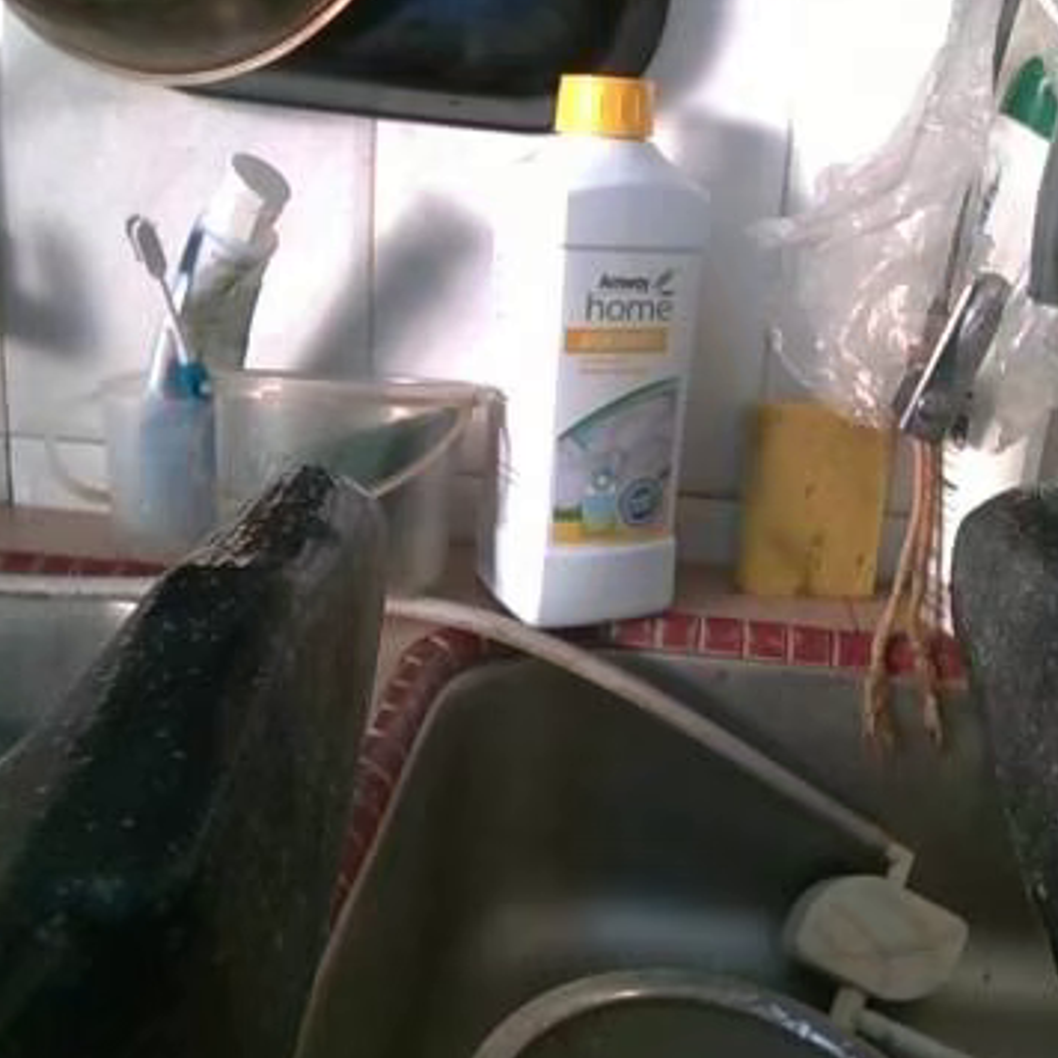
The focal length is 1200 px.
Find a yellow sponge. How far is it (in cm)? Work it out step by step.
Position in the image: (815, 468)
Edges: (744, 494), (883, 508)
Size in the image = sqrt((883 - 744)^2 + (508 - 494)^2) = 140 px
Real size: about 6.4 cm
Depth = focal length * real size / size in the image = 1200 * 6.4 / 140 = 54.9 cm
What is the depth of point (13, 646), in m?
0.543
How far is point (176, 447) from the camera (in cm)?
54.2
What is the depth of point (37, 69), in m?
0.570
